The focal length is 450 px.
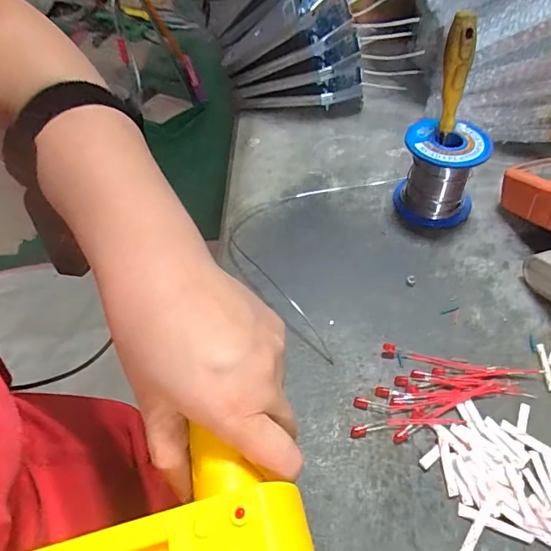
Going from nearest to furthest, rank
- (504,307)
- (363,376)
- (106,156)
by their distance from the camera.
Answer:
1. (106,156)
2. (363,376)
3. (504,307)

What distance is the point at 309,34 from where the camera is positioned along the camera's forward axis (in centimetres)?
41.0

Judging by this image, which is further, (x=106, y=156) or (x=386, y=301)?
(x=386, y=301)

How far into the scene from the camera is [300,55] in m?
0.42

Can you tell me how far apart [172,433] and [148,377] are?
0.03 metres

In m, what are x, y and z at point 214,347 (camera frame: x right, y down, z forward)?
(-0.026, 0.032, 0.200)

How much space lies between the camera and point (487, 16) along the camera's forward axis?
15.44 inches

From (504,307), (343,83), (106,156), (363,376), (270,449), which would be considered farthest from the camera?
(343,83)

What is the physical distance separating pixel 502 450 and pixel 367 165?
0.874ft

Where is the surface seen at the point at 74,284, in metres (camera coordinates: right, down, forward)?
(-0.554, 0.024, 1.281)

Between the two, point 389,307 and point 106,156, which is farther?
point 389,307

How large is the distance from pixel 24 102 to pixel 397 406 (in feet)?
0.89

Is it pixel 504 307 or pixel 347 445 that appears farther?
pixel 504 307

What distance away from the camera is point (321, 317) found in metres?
0.30

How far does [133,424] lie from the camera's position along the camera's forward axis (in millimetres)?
461

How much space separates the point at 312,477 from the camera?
238 mm

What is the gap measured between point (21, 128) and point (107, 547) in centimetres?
21.4

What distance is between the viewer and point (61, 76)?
26.4cm

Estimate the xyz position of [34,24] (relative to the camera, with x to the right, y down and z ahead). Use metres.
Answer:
(-0.146, -0.153, 0.281)

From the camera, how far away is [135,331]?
0.669 ft

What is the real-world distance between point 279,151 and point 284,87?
77 millimetres

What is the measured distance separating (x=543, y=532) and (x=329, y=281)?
189 millimetres

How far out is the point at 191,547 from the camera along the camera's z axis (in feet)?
0.57
